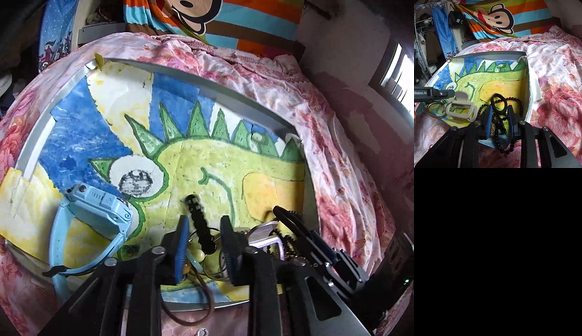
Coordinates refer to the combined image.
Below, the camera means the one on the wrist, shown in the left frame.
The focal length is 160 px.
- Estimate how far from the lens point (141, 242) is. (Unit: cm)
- around 12.3 cm
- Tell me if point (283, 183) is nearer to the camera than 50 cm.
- yes
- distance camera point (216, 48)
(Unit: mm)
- around 828 mm
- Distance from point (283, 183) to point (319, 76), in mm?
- around 1511 mm
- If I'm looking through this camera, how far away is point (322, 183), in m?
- around 0.284 m
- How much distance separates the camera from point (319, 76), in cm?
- around 92.2 cm
